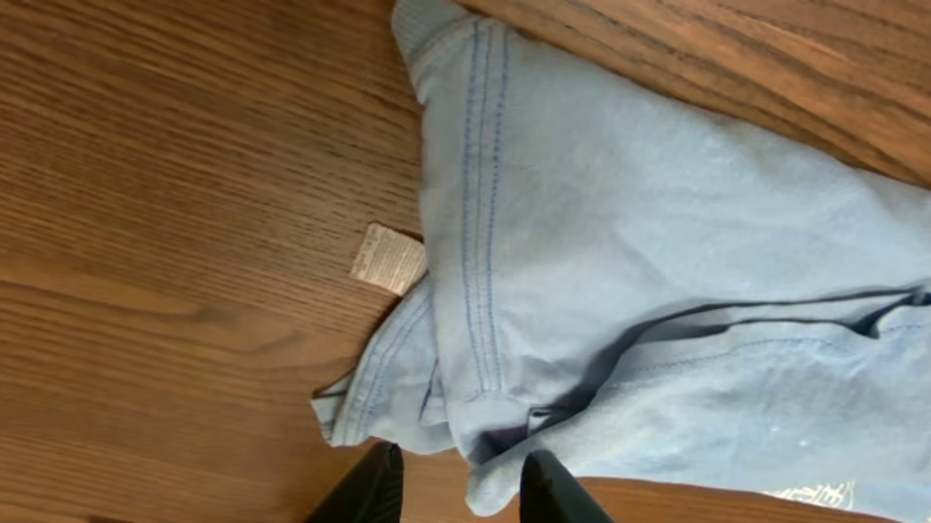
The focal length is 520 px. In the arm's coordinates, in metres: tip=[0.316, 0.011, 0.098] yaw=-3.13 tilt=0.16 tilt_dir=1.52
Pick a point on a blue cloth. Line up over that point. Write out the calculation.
Blue cloth: pixel (682, 317)
Where the gripper would land: (466, 220)
Gap right in the picture ≈ 0.085 m
Gap up in the picture ≈ -0.041 m
Picture right, in the arm's axes = (cos(yaw), sin(yaw)) = (cos(-3.13), sin(-3.13)) = (-1.000, -0.012)
Picture up, in the arm's axes = (-sin(yaw), cos(yaw)) = (0.012, -1.000)
Move = gap right × picture right + gap up × picture up = 0.085 × (-1.000, -0.012) + (-0.041) × (0.012, -1.000) = (-0.085, 0.040) m
Goal = tip + move = (0.316, 0.011) + (-0.085, 0.040) = (0.231, 0.051) m
Length of the move = √((-0.085)² + 0.040²) = 0.094 m
Lined up before moving (within 0.02 m)? 0.094 ≥ 0.02, so no
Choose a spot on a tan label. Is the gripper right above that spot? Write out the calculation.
Tan label: pixel (390, 263)
Where the gripper would land: (466, 220)
Gap right in the picture ≈ -0.029 m
Gap up in the picture ≈ -0.025 m
Picture right, in the arm's axes = (cos(yaw), sin(yaw)) = (cos(-3.13), sin(-3.13)) = (-1.000, -0.012)
Picture up, in the arm's axes = (-sin(yaw), cos(yaw)) = (0.012, -1.000)
Move = gap right × picture right + gap up × picture up = -0.029 × (-1.000, -0.012) + (-0.025) × (0.012, -1.000) = (0.029, 0.025) m
Goal = tip + move = (0.316, 0.011) + (0.029, 0.025) = (0.345, 0.036) m
Length of the move = √(0.029² + 0.025²) = 0.038 m
Lined up (within 0.02 m)? 0.038 ≥ 0.02, so no
